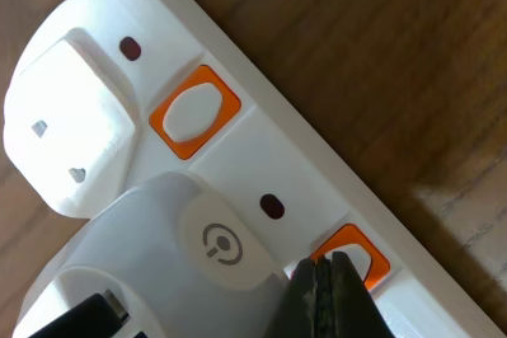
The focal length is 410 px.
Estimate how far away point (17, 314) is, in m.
0.189
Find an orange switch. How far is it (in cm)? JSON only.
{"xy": [201, 106], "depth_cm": 10.3}
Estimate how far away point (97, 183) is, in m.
0.113
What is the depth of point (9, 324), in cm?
19.2
